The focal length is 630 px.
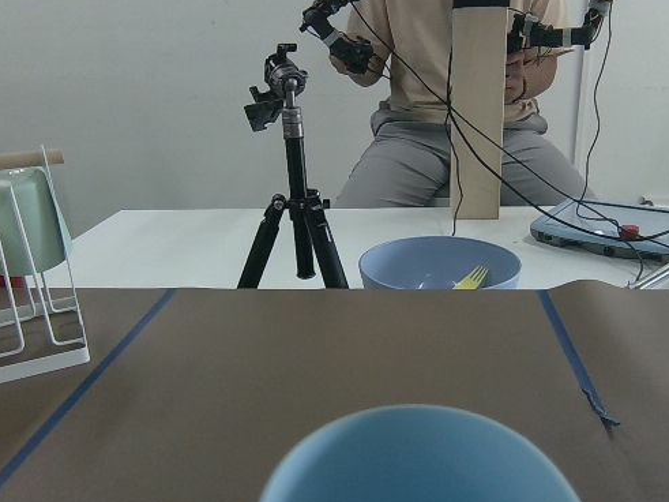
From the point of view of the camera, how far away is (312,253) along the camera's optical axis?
75.6 centimetres

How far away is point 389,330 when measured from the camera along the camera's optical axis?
0.587m

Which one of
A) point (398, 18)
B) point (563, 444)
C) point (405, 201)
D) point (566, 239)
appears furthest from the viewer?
point (398, 18)

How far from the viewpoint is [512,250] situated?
1063 mm

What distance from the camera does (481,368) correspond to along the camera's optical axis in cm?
51.6

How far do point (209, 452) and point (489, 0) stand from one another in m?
0.960

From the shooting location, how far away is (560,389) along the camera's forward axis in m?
0.481

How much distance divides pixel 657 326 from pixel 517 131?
3.549 feet

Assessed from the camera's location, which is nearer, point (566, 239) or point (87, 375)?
point (87, 375)

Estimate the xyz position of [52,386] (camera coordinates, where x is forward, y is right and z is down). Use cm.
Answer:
(52.6, -22.8, 11.0)

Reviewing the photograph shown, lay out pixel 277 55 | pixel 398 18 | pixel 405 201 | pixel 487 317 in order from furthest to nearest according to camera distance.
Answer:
pixel 398 18 → pixel 405 201 → pixel 277 55 → pixel 487 317

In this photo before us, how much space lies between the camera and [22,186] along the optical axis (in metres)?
0.543

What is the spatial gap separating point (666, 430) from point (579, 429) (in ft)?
0.195

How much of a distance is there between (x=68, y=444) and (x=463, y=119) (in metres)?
0.930

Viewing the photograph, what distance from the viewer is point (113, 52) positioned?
2434 millimetres

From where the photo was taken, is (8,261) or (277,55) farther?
(277,55)

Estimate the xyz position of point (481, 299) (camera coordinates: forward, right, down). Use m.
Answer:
(0.641, 0.151, 0.050)

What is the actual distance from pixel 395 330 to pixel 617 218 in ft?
2.264

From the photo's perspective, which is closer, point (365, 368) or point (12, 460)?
point (12, 460)

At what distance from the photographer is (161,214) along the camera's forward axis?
1351 mm

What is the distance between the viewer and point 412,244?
2.752 ft

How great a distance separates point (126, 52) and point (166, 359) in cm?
214.4

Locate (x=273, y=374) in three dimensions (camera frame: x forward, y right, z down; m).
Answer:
(0.526, -0.050, 0.102)
